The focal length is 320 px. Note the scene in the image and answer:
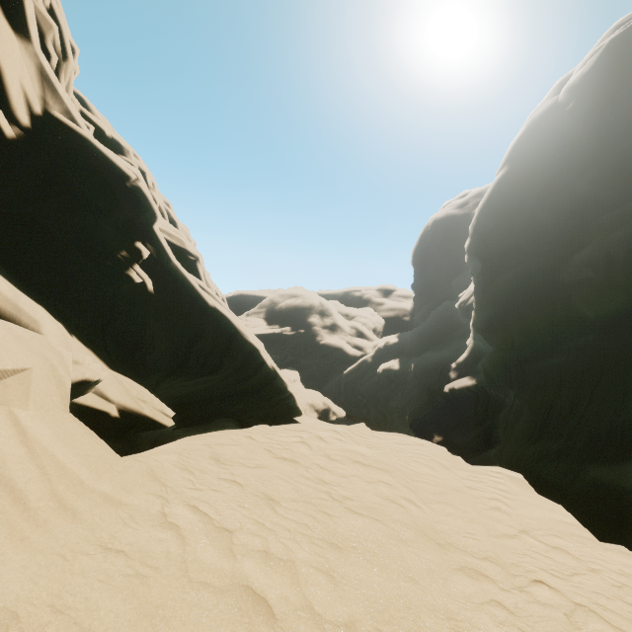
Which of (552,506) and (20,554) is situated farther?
(552,506)

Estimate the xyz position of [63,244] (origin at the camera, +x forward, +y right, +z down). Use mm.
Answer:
(8969, -7161, -2032)

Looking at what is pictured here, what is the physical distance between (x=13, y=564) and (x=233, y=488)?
2.27 meters

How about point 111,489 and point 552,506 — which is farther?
point 552,506

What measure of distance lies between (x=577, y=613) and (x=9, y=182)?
13.8 metres

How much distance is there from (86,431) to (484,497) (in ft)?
23.4

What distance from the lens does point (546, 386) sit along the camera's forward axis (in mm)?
22297

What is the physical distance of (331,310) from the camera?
7581 cm

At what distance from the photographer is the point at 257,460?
562 centimetres

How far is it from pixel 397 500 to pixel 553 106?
32.2 metres

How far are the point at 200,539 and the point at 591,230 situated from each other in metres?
27.7

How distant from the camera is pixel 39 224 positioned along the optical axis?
28.6 ft

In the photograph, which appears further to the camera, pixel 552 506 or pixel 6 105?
pixel 6 105

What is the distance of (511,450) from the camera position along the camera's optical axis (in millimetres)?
22328

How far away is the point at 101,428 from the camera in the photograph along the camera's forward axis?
8.55 meters

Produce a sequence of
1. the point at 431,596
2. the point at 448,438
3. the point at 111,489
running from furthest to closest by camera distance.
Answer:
the point at 448,438
the point at 111,489
the point at 431,596

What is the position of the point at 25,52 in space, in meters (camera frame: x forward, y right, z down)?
(8.09, -7.45, -6.74)

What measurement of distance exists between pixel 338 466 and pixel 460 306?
46.7 meters

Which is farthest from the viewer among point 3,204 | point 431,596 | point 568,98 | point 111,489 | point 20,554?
point 568,98

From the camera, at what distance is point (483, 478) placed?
7324 mm

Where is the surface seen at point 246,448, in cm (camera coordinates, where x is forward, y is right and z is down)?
(611, -135, 257)

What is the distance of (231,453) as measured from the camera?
565 centimetres

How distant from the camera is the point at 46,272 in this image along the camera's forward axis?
29.1ft
